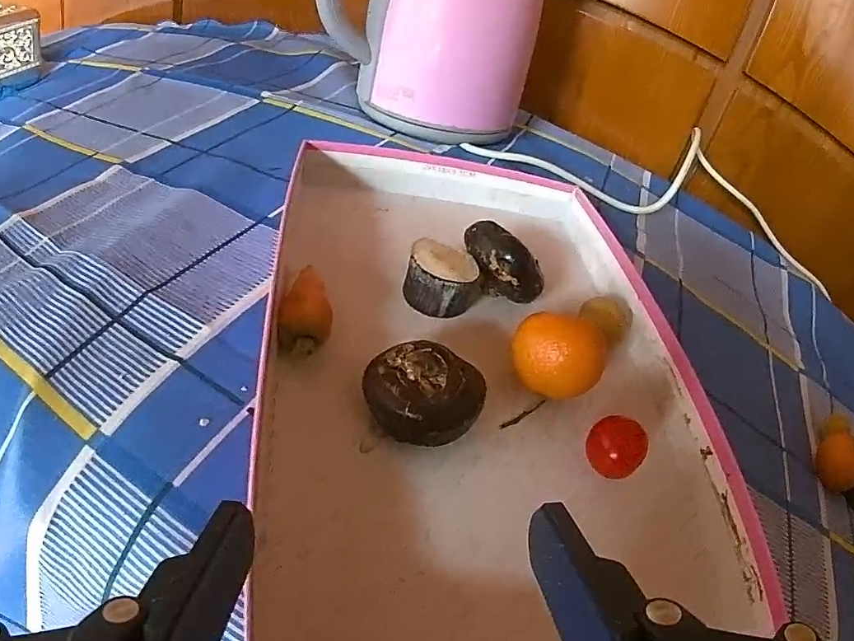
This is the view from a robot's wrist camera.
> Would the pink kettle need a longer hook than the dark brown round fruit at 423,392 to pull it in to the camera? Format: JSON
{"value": "yes"}
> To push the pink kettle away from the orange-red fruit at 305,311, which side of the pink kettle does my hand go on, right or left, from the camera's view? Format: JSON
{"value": "left"}
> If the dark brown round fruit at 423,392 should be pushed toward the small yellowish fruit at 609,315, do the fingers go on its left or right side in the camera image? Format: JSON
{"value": "left"}
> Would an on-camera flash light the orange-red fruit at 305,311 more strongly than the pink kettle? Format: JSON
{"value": "yes"}
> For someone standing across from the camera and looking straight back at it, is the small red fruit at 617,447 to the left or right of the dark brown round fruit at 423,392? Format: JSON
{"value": "left"}
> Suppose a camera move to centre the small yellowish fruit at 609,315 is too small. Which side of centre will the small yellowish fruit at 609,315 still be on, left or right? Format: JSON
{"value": "right"}
